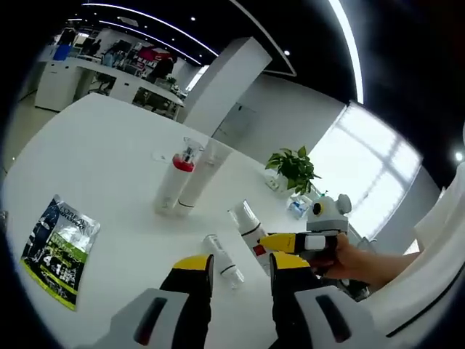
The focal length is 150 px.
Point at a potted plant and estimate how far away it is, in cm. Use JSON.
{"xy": [294, 167], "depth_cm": 97.6}
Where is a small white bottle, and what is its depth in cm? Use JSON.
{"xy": [222, 258], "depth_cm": 27.2}
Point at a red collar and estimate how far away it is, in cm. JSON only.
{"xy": [183, 163], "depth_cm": 25.4}
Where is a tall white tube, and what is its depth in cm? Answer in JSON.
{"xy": [200, 182], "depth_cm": 29.8}
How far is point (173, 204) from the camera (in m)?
0.294
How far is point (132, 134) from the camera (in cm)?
45.1
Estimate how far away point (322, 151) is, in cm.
219.9
